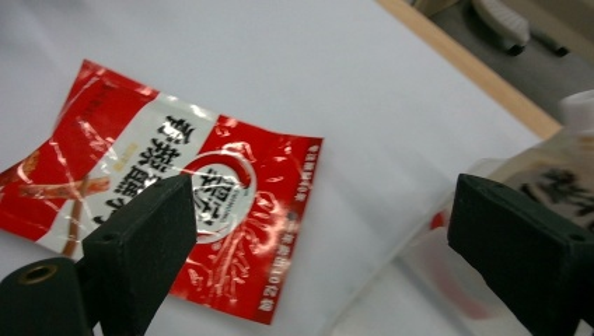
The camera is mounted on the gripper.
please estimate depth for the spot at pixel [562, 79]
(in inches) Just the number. 61.3
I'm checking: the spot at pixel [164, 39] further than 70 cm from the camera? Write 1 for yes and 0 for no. 0
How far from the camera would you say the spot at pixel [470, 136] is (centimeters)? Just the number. 34.3
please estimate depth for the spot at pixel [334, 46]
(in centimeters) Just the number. 37.0
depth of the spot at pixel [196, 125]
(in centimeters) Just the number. 27.0
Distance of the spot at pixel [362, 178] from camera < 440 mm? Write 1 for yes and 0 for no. 1
